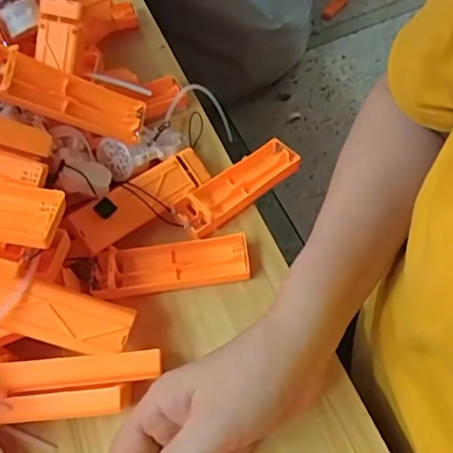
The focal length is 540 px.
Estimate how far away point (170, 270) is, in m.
0.37
